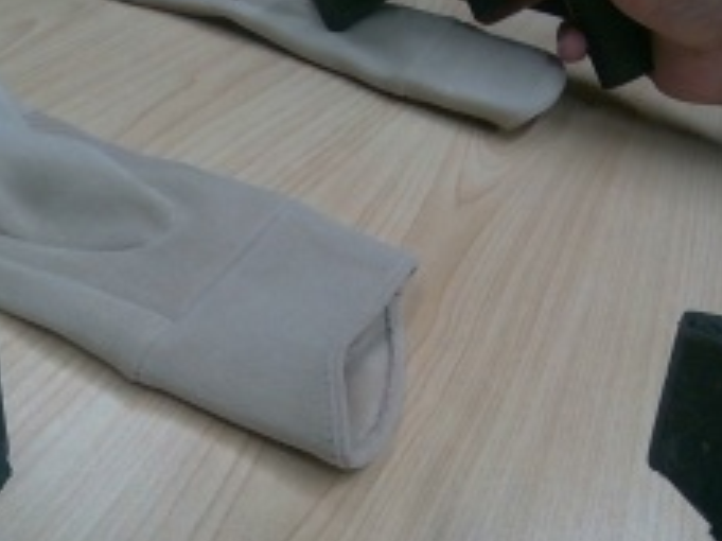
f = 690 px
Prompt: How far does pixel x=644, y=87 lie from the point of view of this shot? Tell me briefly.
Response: Roughly 37.9cm from the viewpoint.

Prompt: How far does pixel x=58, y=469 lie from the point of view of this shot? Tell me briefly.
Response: Roughly 14.2cm from the viewpoint.

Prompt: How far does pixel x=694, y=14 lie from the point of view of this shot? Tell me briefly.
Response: Roughly 30.2cm from the viewpoint.

